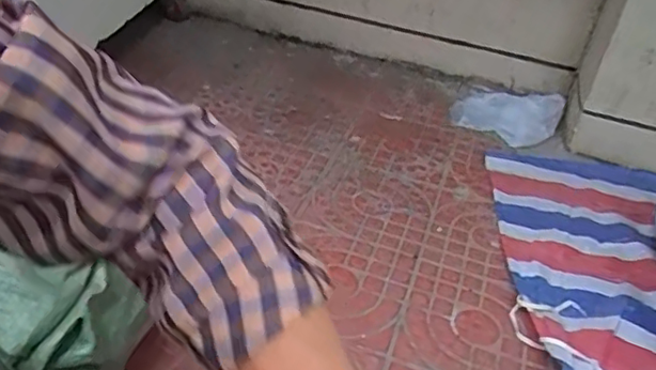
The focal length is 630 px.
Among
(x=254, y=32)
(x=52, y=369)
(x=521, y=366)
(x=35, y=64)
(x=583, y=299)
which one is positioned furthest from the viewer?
(x=254, y=32)

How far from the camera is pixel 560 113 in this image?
59.49 inches

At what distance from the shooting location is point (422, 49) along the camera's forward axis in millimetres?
1741

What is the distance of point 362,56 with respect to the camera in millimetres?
1732

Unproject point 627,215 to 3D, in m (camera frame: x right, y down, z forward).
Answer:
(0.627, 0.064, 1.313)

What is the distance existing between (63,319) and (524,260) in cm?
81.9

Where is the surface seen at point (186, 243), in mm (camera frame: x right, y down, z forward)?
(-64, 27, 285)

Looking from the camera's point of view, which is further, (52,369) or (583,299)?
(583,299)

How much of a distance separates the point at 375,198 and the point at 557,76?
2.159ft

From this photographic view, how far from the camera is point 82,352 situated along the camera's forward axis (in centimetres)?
72.8

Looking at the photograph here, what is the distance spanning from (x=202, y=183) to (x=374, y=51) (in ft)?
4.63

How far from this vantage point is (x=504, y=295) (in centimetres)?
109.9

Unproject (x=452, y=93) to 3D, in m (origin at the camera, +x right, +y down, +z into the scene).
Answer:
(0.340, -0.250, 1.714)

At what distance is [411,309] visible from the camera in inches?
42.75

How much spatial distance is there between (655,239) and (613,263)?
0.371ft

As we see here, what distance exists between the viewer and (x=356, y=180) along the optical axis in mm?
1352

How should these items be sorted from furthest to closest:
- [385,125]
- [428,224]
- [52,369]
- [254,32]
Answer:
[254,32], [385,125], [428,224], [52,369]

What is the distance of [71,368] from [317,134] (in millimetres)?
865

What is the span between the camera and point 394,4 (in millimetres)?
1558

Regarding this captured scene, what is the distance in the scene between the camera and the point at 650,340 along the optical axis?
103.3 centimetres

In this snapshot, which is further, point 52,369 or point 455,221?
point 455,221

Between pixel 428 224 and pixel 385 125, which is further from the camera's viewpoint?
pixel 385 125

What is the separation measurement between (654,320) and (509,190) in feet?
1.36
